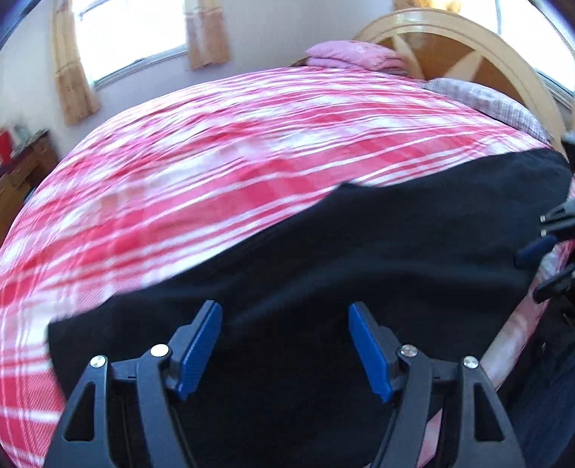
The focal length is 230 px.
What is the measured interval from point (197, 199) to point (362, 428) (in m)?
0.208

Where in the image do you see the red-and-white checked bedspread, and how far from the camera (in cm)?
(214, 168), 23.4 cm

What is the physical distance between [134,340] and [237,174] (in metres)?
0.174

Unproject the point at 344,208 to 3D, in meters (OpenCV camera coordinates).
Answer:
(0.039, -0.018, 0.153)

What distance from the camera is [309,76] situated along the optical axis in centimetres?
73.5

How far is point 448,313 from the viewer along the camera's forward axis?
10.8cm

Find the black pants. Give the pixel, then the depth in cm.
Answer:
[328, 270], 12.7 cm

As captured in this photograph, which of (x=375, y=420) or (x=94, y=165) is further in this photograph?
(x=94, y=165)

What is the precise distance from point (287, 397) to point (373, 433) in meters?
0.046

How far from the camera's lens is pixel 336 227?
0.147 meters

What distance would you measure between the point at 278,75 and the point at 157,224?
937 millimetres

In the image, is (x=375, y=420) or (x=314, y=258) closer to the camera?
(x=375, y=420)

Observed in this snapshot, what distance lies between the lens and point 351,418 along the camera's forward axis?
0.078 meters

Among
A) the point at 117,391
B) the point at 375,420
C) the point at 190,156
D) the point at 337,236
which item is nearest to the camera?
the point at 117,391

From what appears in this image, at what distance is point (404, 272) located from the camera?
12.3 centimetres

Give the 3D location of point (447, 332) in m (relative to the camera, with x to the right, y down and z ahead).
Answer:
(0.093, 0.055, 0.100)

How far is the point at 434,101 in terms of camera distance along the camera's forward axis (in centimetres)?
51.6

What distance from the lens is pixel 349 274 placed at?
0.123m

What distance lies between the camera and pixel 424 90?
650mm
